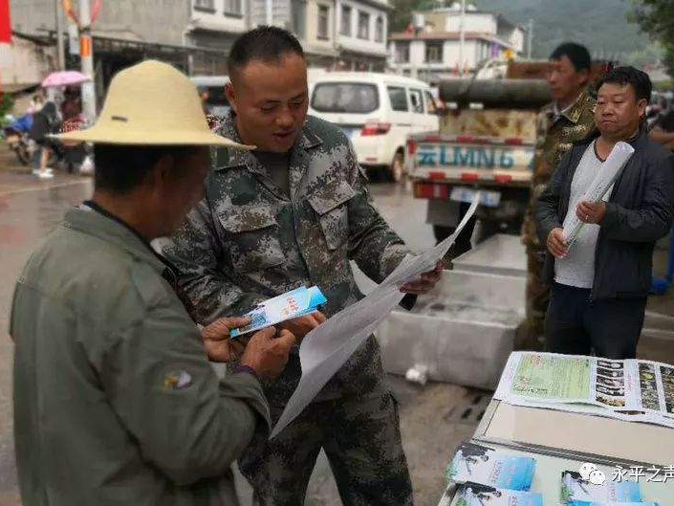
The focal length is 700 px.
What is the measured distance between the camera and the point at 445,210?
6910mm

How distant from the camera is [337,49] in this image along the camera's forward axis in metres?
33.5

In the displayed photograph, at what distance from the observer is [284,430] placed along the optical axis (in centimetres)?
201

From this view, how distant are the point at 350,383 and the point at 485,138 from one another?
4762 mm

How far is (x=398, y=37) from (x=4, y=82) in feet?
132

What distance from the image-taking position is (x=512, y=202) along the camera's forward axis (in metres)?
6.52

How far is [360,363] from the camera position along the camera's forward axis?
1981 mm

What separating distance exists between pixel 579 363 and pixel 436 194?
4.74 meters

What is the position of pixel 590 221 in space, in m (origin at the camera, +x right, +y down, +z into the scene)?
(0.85, -0.11, 2.33)

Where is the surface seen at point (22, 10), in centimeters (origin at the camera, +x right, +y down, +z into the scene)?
(-1038, -802, 2305)

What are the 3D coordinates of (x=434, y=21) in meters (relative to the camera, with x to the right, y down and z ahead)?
(9.13, -21.65, 65.06)

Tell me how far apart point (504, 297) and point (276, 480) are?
2.76 m

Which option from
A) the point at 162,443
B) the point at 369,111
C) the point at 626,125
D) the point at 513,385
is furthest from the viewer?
the point at 369,111

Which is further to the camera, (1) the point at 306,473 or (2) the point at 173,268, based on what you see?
(1) the point at 306,473

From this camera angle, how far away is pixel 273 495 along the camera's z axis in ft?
6.68

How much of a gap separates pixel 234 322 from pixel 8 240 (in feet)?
22.1

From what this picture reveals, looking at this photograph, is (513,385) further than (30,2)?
No

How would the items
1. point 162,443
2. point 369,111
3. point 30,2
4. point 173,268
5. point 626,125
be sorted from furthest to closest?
point 30,2 > point 369,111 > point 626,125 > point 173,268 > point 162,443

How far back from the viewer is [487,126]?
6.80m

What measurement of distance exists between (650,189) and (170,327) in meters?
1.99

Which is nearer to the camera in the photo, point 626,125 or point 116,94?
point 116,94

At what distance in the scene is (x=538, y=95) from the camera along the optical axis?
21.3 ft

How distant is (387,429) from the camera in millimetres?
2022
